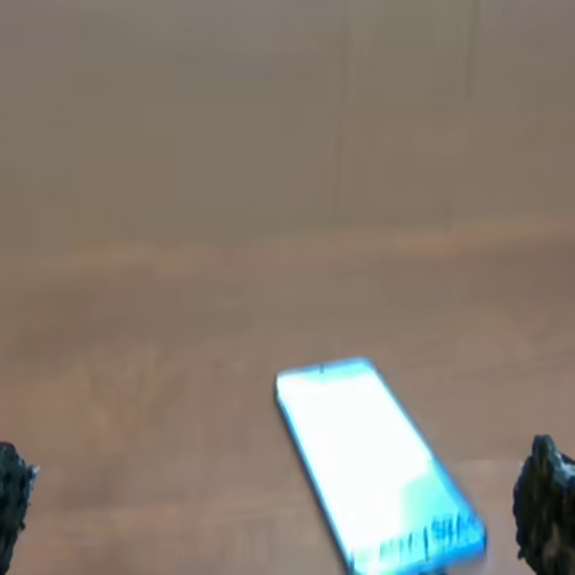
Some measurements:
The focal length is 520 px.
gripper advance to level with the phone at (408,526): 117 mm
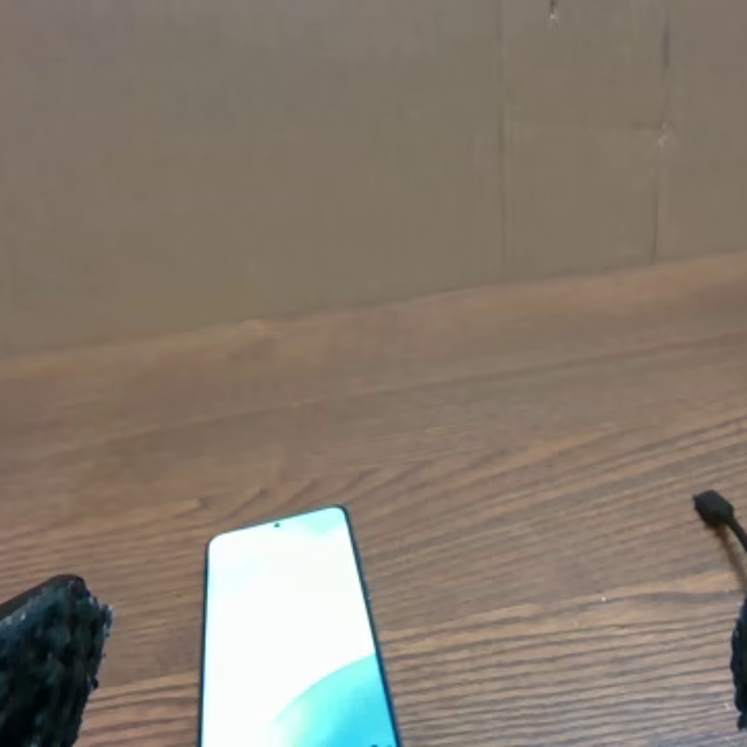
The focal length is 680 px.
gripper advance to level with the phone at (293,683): 120 mm
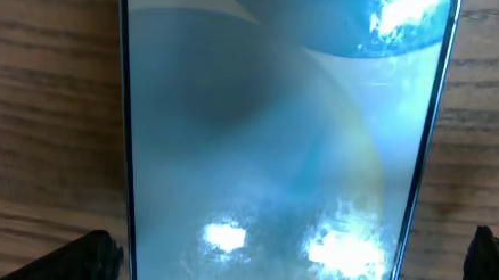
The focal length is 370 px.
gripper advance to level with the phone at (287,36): 13 mm
